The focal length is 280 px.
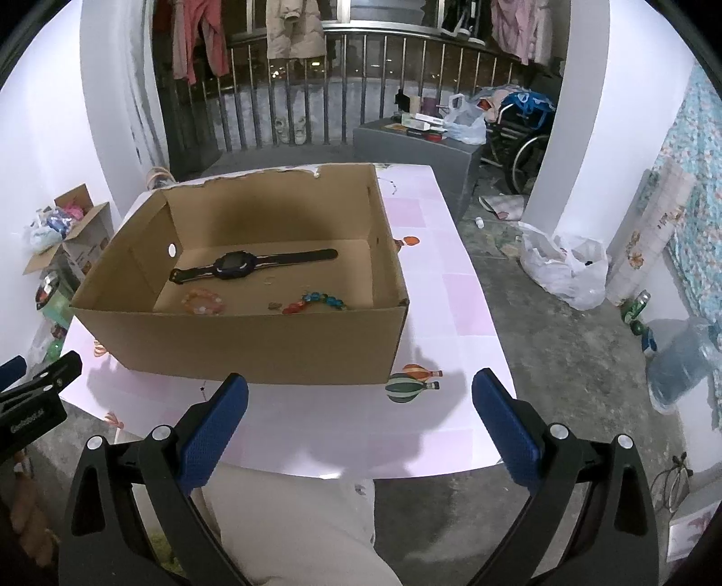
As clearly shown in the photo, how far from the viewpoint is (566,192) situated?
34.37 inches

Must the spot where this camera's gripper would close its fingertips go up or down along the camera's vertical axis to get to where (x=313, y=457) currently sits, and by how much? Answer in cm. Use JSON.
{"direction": "down", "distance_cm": 9.2}

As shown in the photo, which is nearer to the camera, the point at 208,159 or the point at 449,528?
the point at 449,528

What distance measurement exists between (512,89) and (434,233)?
1.511 m

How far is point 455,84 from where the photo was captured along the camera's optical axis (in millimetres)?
1597

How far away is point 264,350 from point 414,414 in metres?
0.135

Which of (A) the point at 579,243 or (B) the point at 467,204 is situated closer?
(A) the point at 579,243

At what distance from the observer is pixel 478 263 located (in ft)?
3.515

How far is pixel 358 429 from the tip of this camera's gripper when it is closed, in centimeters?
11.0

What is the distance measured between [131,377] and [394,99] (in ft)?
7.665

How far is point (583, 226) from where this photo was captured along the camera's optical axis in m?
0.941

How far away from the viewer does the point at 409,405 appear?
22.6 cm

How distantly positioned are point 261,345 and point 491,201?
1529mm

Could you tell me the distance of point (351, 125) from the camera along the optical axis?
1944mm

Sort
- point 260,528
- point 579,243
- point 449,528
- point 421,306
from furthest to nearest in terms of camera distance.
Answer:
1. point 579,243
2. point 449,528
3. point 421,306
4. point 260,528

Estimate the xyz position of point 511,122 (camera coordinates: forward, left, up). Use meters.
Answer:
(1.139, -0.854, 0.984)

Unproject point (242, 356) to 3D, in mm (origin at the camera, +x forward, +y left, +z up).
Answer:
(195, 87, -44)

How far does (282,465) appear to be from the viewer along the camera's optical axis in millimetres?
191

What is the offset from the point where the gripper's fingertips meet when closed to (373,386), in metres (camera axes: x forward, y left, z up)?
(0.109, -0.013, -0.041)

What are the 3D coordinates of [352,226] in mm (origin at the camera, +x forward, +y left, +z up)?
(360, 7, 96)

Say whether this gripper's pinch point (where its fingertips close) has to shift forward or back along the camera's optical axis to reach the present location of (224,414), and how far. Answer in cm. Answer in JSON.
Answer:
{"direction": "back", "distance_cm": 4.7}

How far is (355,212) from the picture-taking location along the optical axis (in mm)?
344

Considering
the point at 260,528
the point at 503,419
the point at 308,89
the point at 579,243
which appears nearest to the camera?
the point at 503,419

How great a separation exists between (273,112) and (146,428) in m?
2.365

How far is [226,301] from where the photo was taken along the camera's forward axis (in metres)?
0.300

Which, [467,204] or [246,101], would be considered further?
[246,101]

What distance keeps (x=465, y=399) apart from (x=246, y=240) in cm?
33.7
